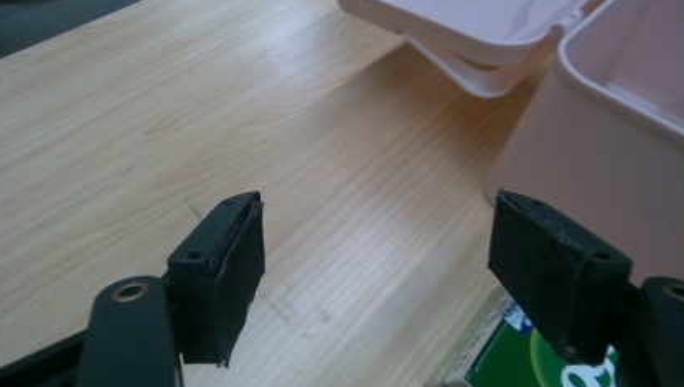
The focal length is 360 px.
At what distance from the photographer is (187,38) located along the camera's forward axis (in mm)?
376

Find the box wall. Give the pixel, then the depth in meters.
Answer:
(599, 170), 0.195 meters

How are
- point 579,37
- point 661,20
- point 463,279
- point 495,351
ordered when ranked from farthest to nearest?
point 661,20
point 463,279
point 579,37
point 495,351

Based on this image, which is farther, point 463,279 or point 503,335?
point 463,279

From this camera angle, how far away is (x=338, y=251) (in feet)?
0.846

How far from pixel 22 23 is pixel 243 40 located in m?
0.268

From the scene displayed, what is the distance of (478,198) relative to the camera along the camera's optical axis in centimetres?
28.4

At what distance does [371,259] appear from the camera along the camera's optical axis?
0.255 meters

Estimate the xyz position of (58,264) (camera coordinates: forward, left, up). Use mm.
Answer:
(244, 196, -49)

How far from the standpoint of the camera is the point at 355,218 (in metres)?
0.272

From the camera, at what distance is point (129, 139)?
30.3 centimetres

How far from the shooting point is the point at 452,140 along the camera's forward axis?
31.5 cm

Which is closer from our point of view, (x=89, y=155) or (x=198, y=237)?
(x=198, y=237)

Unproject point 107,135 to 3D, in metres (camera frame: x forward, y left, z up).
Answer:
(0.303, 0.201, 0.050)

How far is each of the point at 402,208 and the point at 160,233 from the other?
0.596ft

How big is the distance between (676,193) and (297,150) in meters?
0.242

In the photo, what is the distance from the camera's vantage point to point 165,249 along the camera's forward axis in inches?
9.99

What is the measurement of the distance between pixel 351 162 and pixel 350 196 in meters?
0.033
